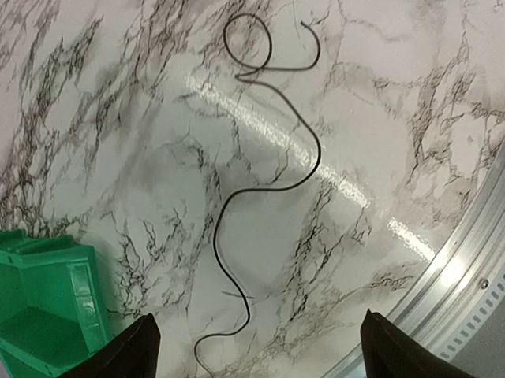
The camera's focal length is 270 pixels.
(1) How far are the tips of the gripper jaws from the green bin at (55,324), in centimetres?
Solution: 29.6 centimetres.
